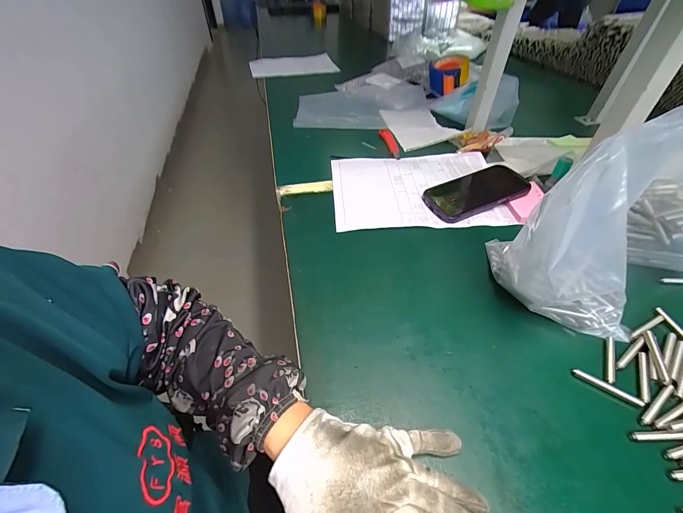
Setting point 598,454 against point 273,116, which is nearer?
point 598,454

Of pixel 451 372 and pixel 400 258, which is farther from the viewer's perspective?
pixel 400 258

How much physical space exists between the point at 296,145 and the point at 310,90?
0.233 m

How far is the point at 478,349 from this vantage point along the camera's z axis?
0.347m

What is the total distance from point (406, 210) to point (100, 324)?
0.413m

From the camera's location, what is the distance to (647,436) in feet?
0.926

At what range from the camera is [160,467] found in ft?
0.671

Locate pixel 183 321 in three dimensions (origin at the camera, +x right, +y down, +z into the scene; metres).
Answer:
(-0.140, 0.058, 0.284)

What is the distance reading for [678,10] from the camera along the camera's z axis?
0.327 meters

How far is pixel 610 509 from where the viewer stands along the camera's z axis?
0.247 m

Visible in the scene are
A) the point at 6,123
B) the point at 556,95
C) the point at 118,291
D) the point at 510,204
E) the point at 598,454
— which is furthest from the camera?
the point at 6,123

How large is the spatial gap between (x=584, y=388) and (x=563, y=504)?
0.369 ft

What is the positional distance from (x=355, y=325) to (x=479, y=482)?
0.177 m

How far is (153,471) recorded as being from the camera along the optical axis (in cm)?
19.8

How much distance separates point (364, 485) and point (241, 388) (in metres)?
0.114

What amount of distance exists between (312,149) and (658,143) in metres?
0.926

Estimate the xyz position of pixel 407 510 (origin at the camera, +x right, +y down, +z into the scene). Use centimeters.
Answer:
(4.4, 16.8, 21.2)

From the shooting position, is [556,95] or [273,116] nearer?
[273,116]

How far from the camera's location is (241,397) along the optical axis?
24.9 centimetres

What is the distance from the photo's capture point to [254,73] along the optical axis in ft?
3.449

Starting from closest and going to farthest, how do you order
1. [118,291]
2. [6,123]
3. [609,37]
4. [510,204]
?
[118,291], [510,204], [609,37], [6,123]

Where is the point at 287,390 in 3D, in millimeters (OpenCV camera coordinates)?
(-45, 111, 264)

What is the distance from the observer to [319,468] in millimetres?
222
